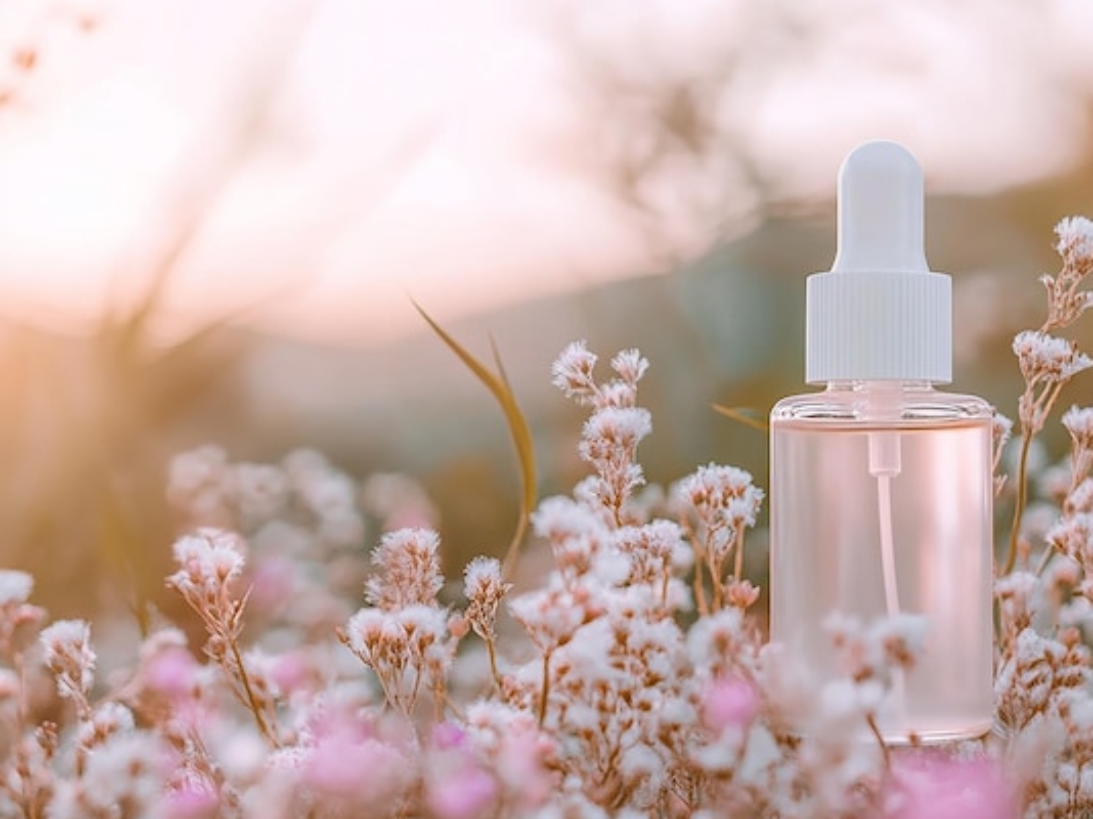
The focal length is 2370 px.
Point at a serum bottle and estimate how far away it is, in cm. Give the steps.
Position in the image: (885, 465)
Endpoints: (864, 146), (905, 740)
Size in the image = √((905 - 864)² + (740 - 146)²) = 595 px
Physical size ≈ 10.1 cm
Depth = focal length × physical size / size in the image = 2370 × 10.1 / 595 = 40.2 cm
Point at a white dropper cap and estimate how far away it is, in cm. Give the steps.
Position in the image: (879, 281)
Endpoints: (877, 379), (883, 142)
Size in the image = √((883 - 877)² + (379 - 142)²) = 237 px
Physical size ≈ 4.0 cm
Depth = focal length × physical size / size in the image = 2370 × 4.0 / 237 = 40.0 cm
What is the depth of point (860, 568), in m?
0.401
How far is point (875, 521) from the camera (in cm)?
40.2
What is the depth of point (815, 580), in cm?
40.3
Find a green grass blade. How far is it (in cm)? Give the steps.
Position in the image: (512, 428)
Endpoints: (412, 299), (518, 553)
Size in the image = √((518 - 412)² + (553 - 299)²) = 275 px
Physical size ≈ 4.9 cm
Depth = focal length × physical size / size in the image = 2370 × 4.9 / 275 = 42.2 cm
